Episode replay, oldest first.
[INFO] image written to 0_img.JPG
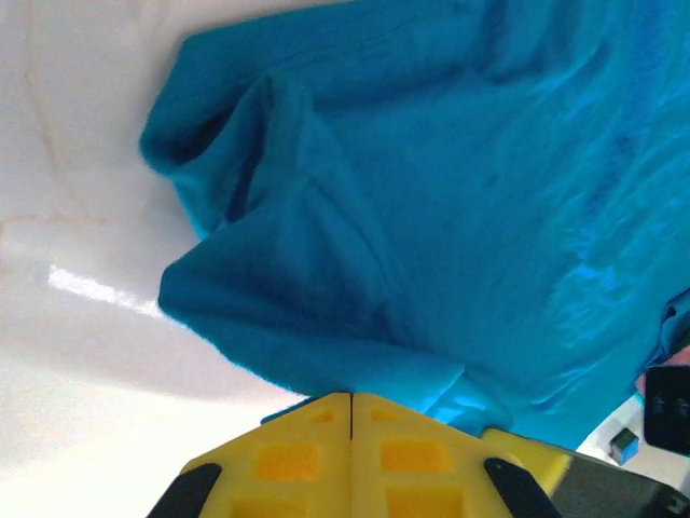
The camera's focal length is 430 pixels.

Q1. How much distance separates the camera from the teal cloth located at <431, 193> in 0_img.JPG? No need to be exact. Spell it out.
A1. Nine inches

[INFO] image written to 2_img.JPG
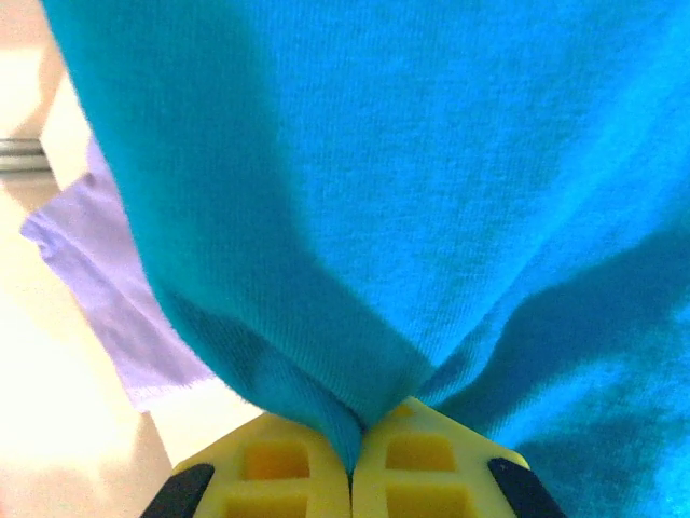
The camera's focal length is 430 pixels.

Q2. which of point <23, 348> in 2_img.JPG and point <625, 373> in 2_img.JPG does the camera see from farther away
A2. Point <23, 348> in 2_img.JPG

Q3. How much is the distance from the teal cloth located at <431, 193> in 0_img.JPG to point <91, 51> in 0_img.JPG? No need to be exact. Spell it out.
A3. Six inches

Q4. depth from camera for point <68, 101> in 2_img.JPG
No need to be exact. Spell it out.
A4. Fifteen inches

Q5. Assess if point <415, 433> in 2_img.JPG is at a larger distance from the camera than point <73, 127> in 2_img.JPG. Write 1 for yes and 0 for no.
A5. 0

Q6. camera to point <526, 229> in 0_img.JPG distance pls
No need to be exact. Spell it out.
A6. Ten inches

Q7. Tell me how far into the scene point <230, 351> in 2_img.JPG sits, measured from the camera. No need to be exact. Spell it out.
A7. Three inches

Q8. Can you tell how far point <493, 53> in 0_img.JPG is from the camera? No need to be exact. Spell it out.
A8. Eight inches

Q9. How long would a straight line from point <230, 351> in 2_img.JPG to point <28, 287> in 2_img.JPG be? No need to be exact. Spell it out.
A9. Nineteen inches

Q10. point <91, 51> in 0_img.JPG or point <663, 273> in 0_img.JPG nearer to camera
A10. Point <91, 51> in 0_img.JPG

